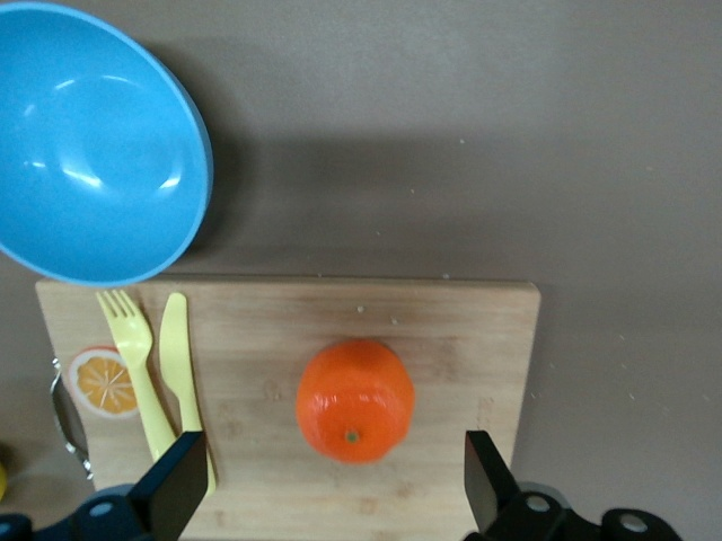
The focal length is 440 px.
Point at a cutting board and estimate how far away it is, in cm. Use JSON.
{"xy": [463, 335], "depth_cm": 29.1}
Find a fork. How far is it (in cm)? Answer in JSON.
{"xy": [126, 320], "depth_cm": 28.5}
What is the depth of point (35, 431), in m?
0.34
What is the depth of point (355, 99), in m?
0.25
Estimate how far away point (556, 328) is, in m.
0.30
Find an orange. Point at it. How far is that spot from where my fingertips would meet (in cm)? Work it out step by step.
Where the fingertips would meet: at (337, 440), depth ≈ 16.4 cm
Orange: at (354, 399), depth ≈ 24.7 cm
Forward = object depth − fingertip depth = 24.7 − 16.4 = 8.3 cm
Right of the fingertips ≈ 0.5 cm
Down from the fingertips ≈ 0.8 cm
Distance = √(forward² + right² + down²) = √(8.3² + 0.5² + 0.8²) = 8.4 cm
